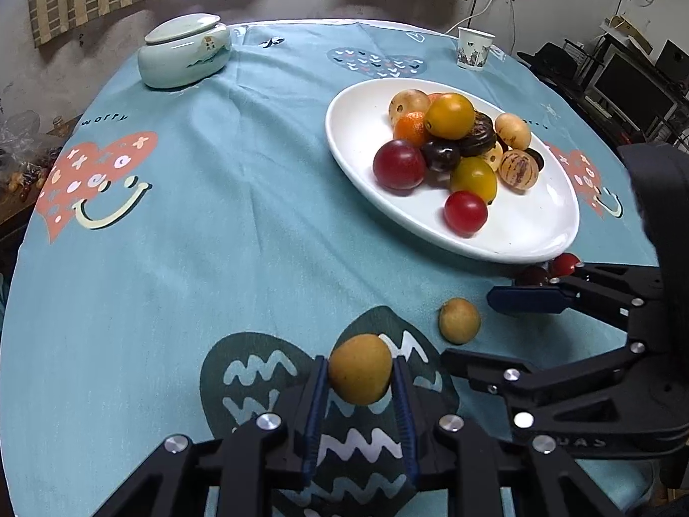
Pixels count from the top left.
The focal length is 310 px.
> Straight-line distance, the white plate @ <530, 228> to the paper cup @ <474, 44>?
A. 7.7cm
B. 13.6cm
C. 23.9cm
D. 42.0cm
D.
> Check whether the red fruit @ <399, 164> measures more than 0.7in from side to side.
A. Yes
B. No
A.
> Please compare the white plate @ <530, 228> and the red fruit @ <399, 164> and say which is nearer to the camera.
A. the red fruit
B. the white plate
A.
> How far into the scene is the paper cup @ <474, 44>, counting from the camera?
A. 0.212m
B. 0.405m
B.
